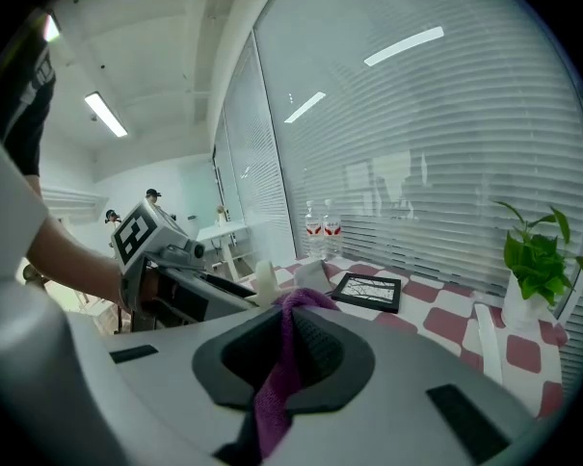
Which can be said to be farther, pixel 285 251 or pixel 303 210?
pixel 285 251

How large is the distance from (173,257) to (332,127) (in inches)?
22.41

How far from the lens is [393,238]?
389 millimetres

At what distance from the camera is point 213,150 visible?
2.62m

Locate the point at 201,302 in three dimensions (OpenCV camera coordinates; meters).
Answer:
(-0.070, 0.055, 0.097)

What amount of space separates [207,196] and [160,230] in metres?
3.44

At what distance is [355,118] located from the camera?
14.23 inches

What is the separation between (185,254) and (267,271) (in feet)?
0.32

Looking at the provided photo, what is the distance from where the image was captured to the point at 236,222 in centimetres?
200.6

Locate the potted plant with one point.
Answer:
(541,253)

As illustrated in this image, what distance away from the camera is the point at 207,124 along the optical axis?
2512 mm

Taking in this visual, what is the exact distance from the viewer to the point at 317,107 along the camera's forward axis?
0.45 metres

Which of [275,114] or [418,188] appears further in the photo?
[275,114]

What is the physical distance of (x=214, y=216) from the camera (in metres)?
3.08

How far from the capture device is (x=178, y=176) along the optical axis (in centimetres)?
257.7

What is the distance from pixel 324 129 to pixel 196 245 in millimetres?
557

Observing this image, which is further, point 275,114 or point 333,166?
point 275,114

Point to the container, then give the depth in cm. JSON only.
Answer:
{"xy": [264, 280], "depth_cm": 12.1}

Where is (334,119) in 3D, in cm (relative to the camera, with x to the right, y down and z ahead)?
(15.0, -39.0, 41.6)

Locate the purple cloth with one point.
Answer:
(279, 378)
